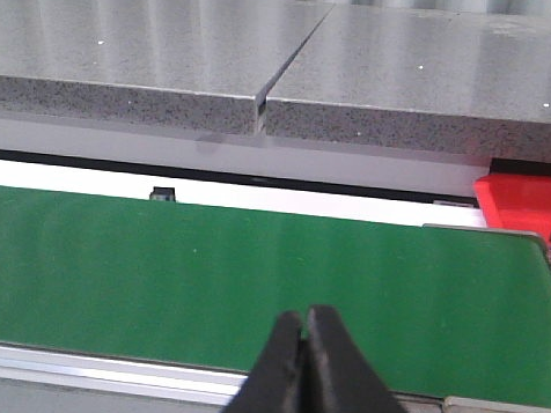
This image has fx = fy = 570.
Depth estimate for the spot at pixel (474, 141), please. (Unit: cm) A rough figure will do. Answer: 51 centimetres.
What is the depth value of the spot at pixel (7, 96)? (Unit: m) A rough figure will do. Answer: 0.58 metres.
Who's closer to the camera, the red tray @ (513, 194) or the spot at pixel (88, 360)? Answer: The spot at pixel (88, 360).
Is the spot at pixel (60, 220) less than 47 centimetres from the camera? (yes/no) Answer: Yes.
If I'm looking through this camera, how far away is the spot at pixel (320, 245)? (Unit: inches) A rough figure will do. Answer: 14 inches.
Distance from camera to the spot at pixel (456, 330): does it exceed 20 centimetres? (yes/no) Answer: Yes.
